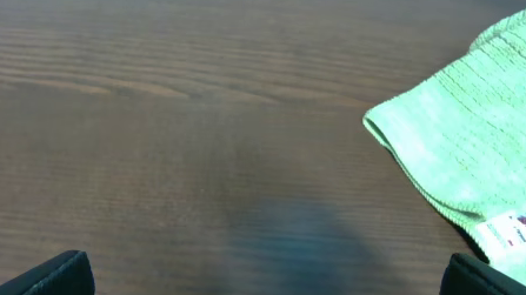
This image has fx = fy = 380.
Input: Compute the distance along the gripper's forward axis from the finger tips to the small white tag near <511, 232>. Give it in cm. A rough figure will do.
Output: 12 centimetres
Input: In the left-right direction, how far is the small white tag near <511, 232> from the fingers (cm)? A rough figure will do.
Output: Right 16 centimetres
